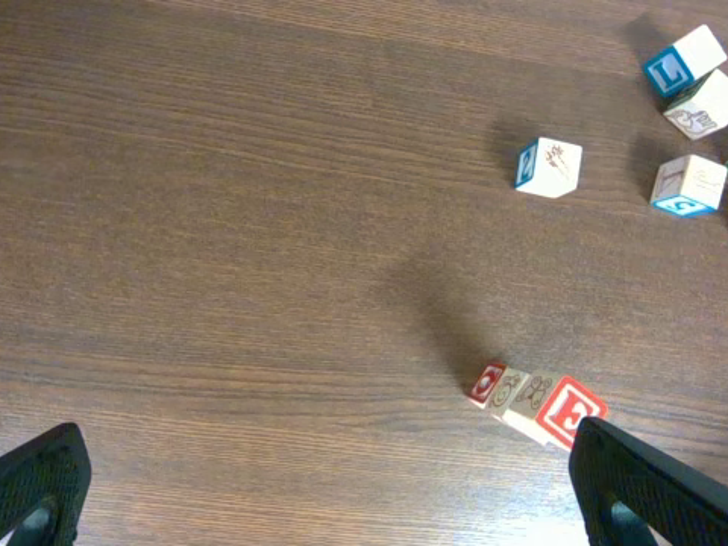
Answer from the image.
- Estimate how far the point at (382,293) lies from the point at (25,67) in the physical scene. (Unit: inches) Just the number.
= 11.4
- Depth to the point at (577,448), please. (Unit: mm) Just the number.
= 97
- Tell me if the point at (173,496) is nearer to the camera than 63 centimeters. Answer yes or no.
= Yes
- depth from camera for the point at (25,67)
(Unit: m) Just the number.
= 0.320
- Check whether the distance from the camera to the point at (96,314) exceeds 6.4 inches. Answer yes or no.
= Yes
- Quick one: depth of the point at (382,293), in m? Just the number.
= 0.340
